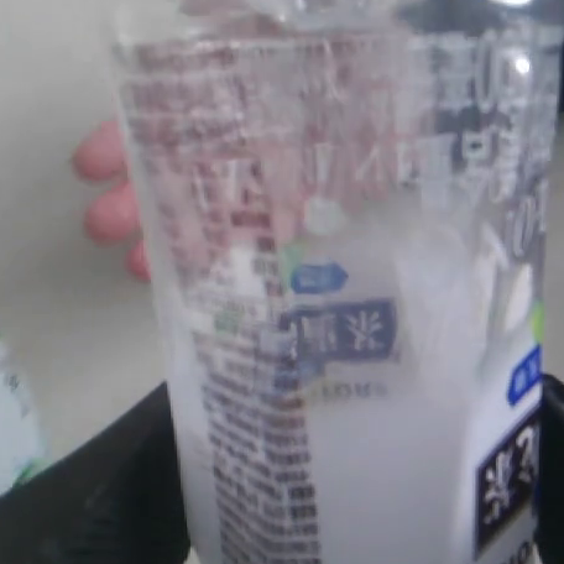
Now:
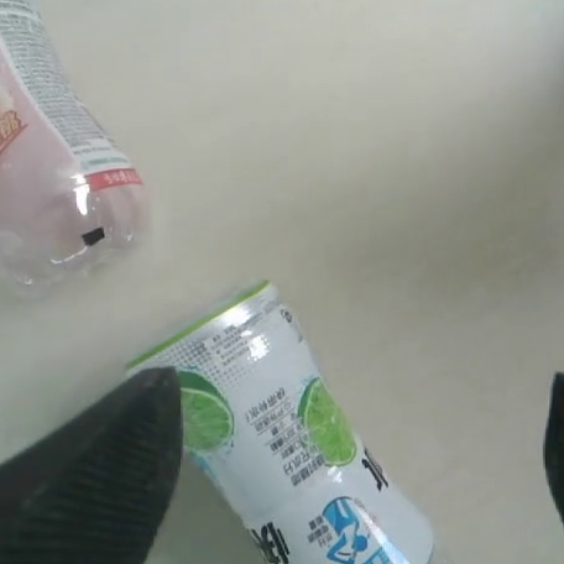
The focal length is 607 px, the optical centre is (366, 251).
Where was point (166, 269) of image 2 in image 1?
out of view
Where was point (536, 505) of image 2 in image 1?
out of view
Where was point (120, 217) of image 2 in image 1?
out of view
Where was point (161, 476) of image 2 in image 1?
on the gripper
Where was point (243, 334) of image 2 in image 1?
out of view
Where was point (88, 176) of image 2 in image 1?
out of view
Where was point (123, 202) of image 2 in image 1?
out of view
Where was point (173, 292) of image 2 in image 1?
out of view
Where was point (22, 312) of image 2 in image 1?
out of view
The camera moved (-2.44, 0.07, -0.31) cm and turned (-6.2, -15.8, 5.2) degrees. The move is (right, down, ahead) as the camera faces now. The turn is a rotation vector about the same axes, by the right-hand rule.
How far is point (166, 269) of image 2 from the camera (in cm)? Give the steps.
Match in image 1: out of view, so can't triangulate
Estimated depth ≈ 29.3 cm
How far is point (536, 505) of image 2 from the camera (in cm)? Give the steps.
Match in image 1: out of view, so can't triangulate
Estimated depth ≈ 32.5 cm
